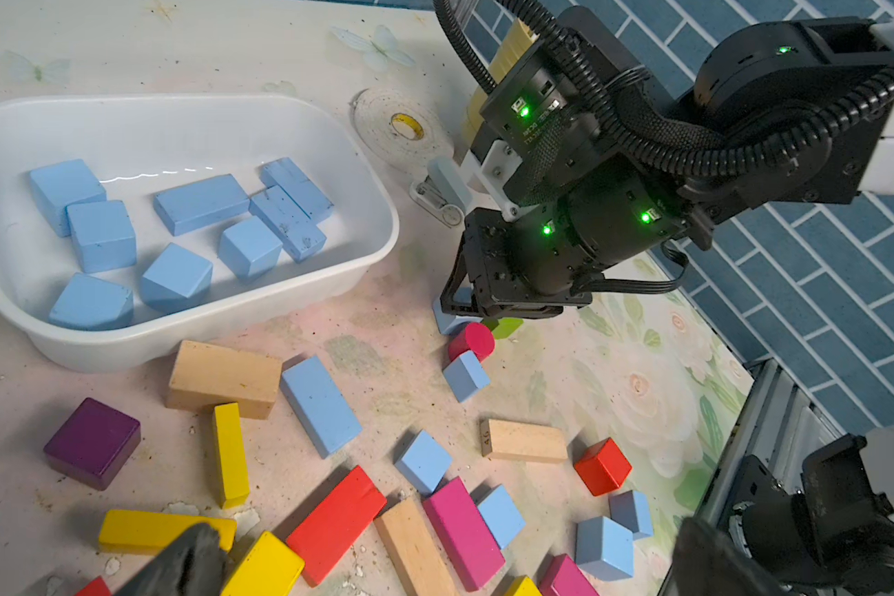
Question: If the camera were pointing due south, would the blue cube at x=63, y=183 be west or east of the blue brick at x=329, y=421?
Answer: East.

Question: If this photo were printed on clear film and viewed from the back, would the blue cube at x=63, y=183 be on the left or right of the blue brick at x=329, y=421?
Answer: Right.

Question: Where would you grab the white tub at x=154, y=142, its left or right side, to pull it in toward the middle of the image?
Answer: Right.

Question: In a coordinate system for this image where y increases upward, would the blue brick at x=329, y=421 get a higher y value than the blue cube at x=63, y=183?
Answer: No.

